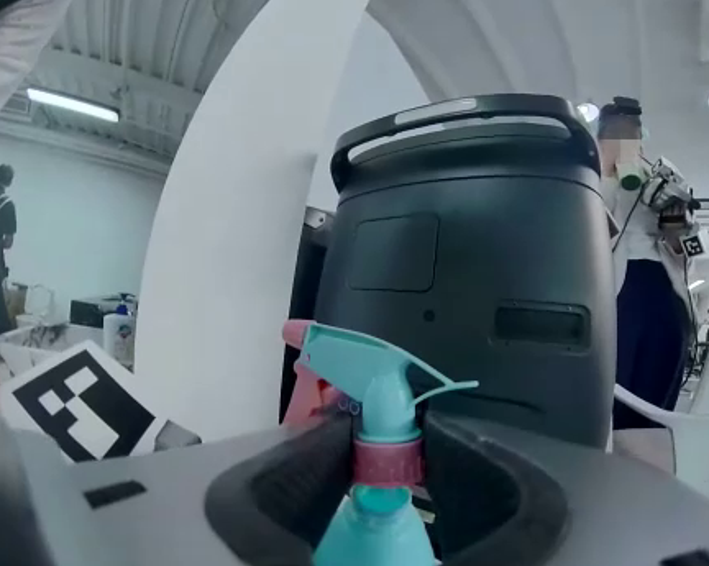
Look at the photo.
<question>How far back from the lens is the pink collar @ column 389, row 461, in m?</question>
<answer>Approximately 0.084 metres</answer>
<question>How much farther from the camera is the point at column 220, row 338 than the point at column 443, row 356, in m?</question>
<answer>Approximately 0.063 metres</answer>
<question>From where this photo was taken, how far away is the point at column 590, row 307, in m?</question>
<answer>Approximately 0.228 metres</answer>
<question>What's the z-distance of the point at column 593, row 379 from the camera, in m?</question>
<answer>Approximately 0.212 metres</answer>
<question>Give the depth of the point at column 581, row 196 relative to the camera. [m]</question>
<answer>Approximately 0.257 metres</answer>
<question>What depth would a depth sensor at the camera report for the point at column 488, row 169, in m?</question>
<answer>Approximately 0.322 metres</answer>
<question>How much distance lies between the pink collar @ column 389, row 461 and the point at column 470, row 348, point to point, in m?</question>
<answer>Approximately 0.246 metres</answer>
